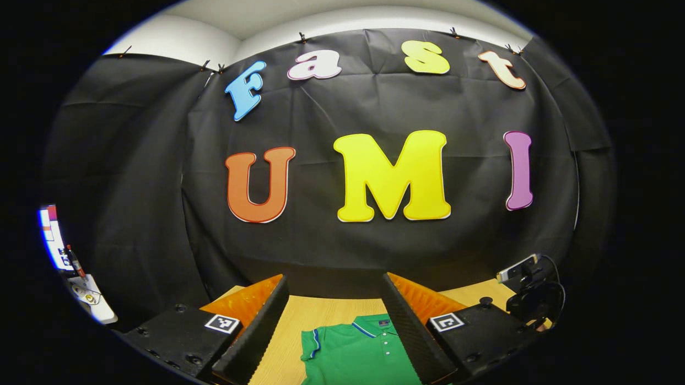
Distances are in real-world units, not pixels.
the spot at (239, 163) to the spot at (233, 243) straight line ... 312 millimetres.
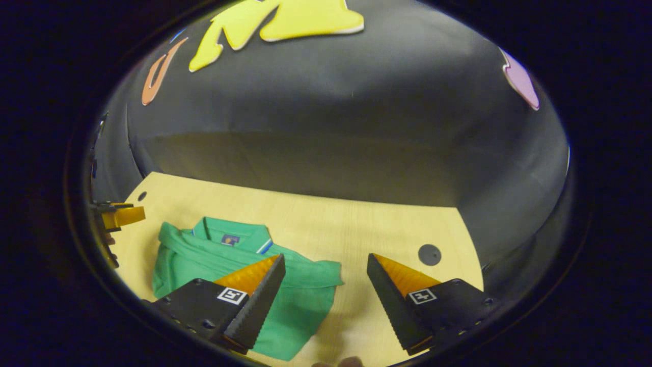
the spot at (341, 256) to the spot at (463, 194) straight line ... 316 millimetres.
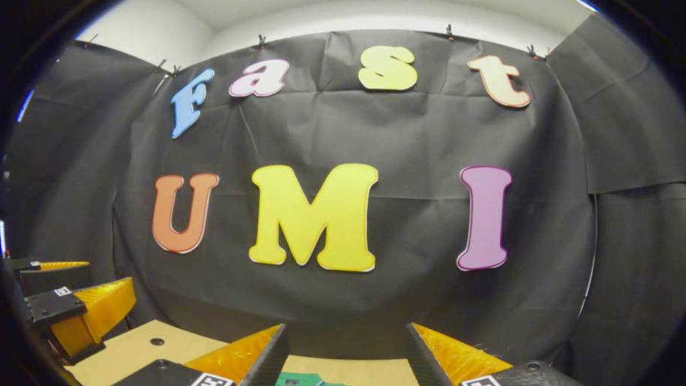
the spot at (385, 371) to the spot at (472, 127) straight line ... 860 millimetres.
